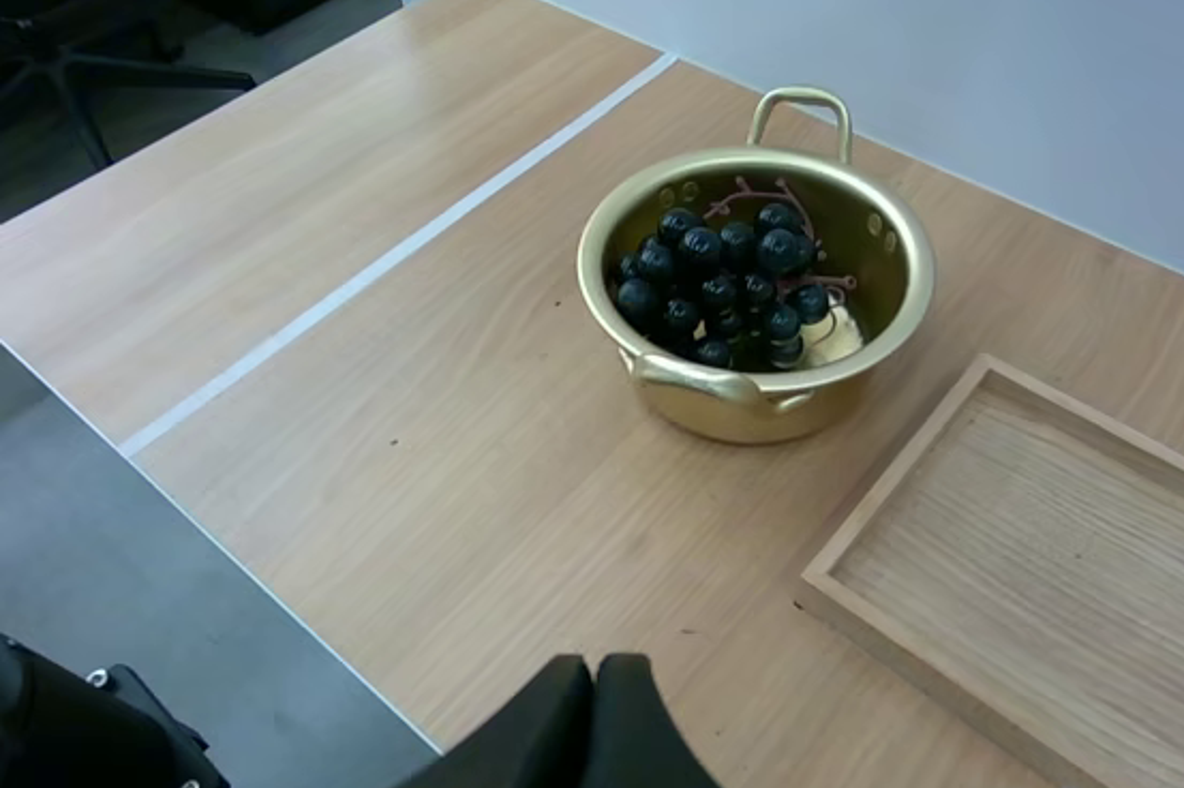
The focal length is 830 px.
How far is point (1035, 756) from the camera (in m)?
0.32
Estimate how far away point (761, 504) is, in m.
0.40
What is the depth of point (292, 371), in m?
0.45
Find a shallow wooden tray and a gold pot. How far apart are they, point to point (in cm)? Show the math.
Shallow wooden tray: at (1129, 617), depth ≈ 35.0 cm
Gold pot: at (872, 232), depth ≈ 42.2 cm
Gap in the image plane ≈ 20.6 cm
Depth gap = 42.2 - 35.0 = 7.2 cm
Total distance = √(gap in the image plane² + depth gap²) = √(20.6² + 7.2²) = 21.8 cm
